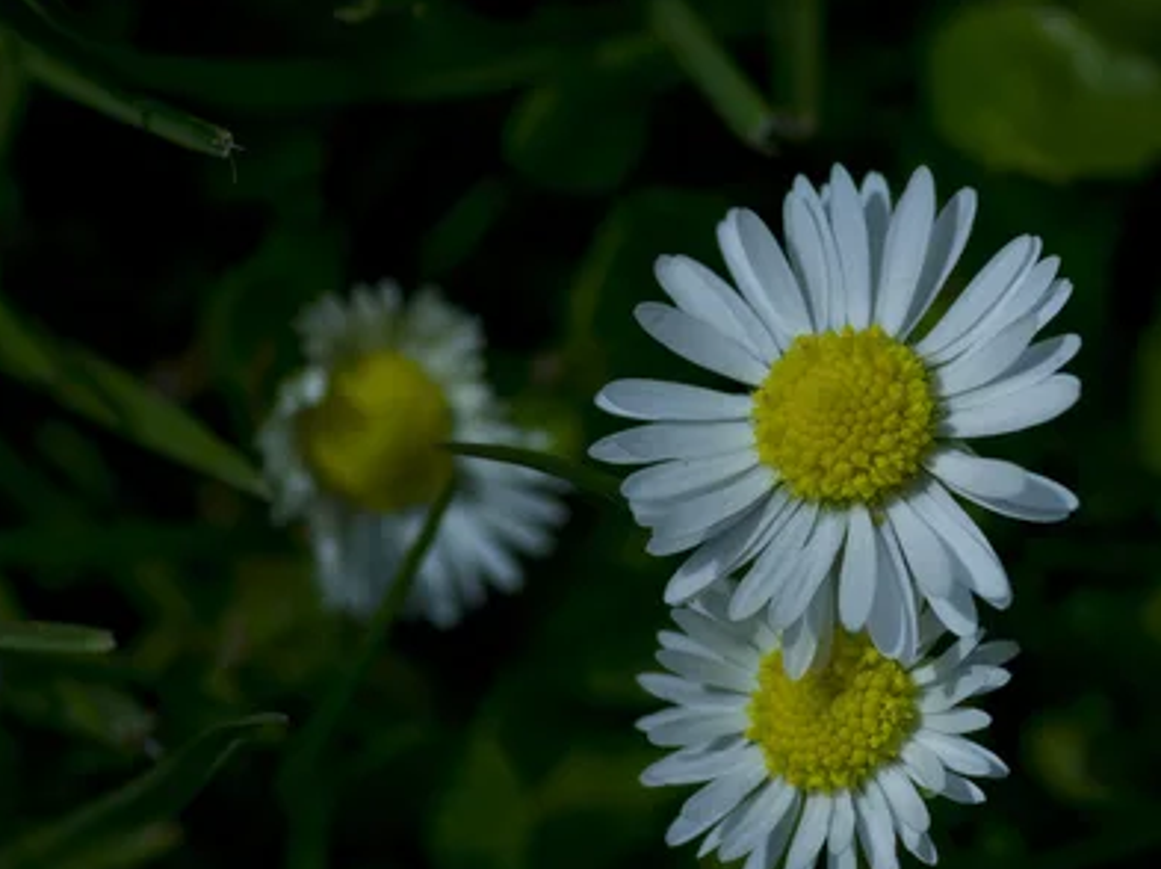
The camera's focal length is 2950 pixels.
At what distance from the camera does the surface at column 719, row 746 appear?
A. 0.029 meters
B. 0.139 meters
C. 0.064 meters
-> B.
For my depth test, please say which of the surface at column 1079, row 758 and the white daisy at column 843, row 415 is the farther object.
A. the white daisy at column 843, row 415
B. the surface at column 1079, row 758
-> B.
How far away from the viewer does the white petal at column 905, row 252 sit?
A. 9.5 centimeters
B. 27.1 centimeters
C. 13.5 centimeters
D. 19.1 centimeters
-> C.
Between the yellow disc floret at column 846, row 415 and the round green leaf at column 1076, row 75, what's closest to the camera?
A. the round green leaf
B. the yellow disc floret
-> B.
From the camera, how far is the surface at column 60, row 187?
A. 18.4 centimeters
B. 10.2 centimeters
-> A.
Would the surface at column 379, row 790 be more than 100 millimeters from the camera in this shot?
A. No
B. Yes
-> B.
